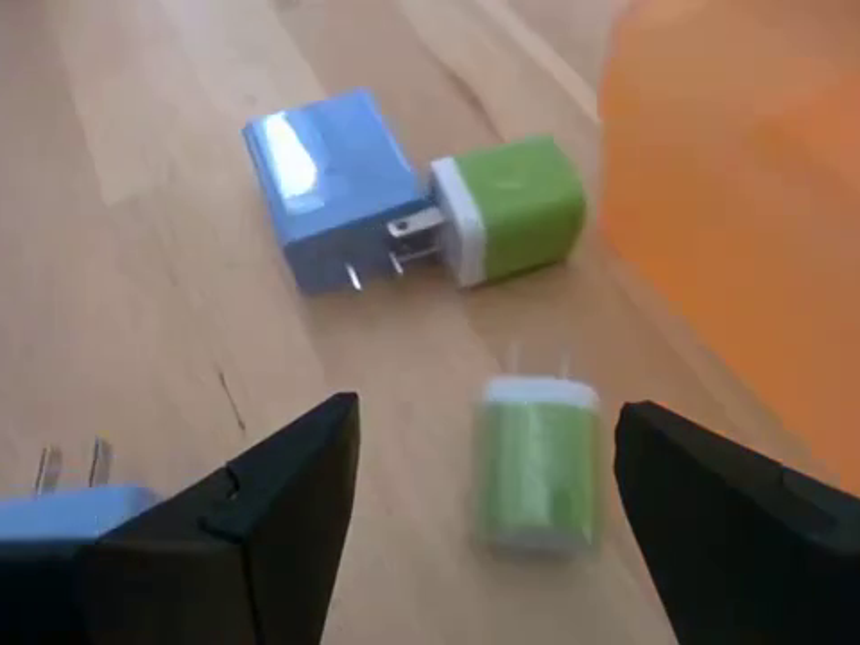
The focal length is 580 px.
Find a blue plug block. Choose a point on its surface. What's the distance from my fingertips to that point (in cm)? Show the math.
Where the fingertips would meet: pixel (492, 417), depth: about 10.9 cm
Blue plug block: pixel (341, 185), depth: about 17.2 cm
Ahead = object depth - fingertip depth = 17.2 - 10.9 = 6.3 cm
Right of the fingertips: about -3.9 cm
Down from the fingertips: about -5.8 cm
Distance = sqrt(ahead^2 + right^2 + down^2) = sqrt(6.3^2 + (-3.9)^2 + (-5.8)^2) = 9.4 cm
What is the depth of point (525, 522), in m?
0.14
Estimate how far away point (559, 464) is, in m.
0.14
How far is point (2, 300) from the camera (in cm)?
18.9
